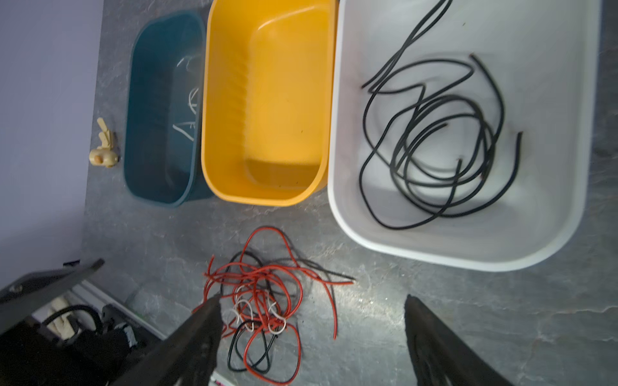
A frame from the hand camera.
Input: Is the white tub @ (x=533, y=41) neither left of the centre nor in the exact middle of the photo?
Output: yes
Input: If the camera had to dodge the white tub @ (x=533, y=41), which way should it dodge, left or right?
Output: left
